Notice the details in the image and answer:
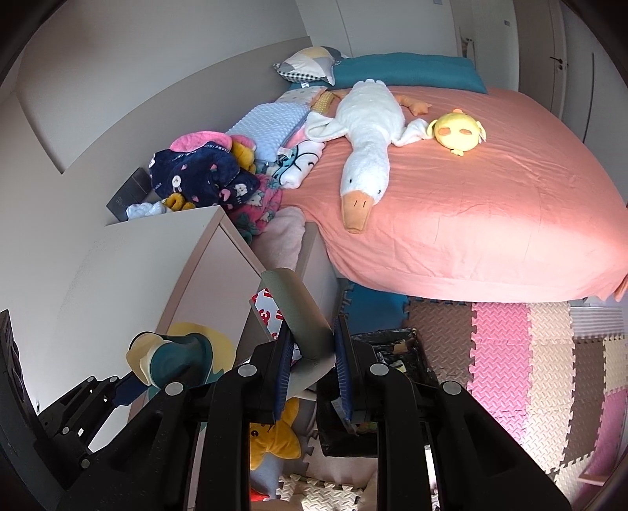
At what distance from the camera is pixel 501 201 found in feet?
1.75

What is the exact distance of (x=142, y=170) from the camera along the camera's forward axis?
0.58 m

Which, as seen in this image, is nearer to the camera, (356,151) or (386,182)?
(386,182)

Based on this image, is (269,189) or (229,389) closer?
(229,389)

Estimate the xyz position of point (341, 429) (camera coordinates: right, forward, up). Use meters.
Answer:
(0.085, 0.625, -0.515)

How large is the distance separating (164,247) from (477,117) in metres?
1.34

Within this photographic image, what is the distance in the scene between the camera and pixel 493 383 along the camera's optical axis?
619 millimetres

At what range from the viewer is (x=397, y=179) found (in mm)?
655

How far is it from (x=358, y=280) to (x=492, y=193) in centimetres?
55.2

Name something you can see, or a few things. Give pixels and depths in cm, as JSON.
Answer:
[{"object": "black-lined trash bin", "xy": [400, 346], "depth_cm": 76.8}, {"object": "grey L-shaped foam corner guard", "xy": [298, 311], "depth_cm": 11.1}, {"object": "white goose plush", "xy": [365, 146], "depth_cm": 64.6}, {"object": "yellow star toy", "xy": [275, 436], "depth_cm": 68.1}, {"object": "yellow plush", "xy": [457, 132], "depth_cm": 63.3}, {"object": "pink sheet", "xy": [491, 204], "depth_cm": 53.7}]

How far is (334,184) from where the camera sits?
2.294 ft

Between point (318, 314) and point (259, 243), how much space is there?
1.775ft

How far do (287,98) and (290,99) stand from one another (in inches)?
1.95

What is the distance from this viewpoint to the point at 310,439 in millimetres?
713

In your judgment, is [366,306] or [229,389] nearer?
[229,389]

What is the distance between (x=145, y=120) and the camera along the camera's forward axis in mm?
544

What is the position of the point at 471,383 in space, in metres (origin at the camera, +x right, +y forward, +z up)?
(0.565, 0.648, -0.426)

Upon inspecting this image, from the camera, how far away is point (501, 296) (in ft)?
2.33
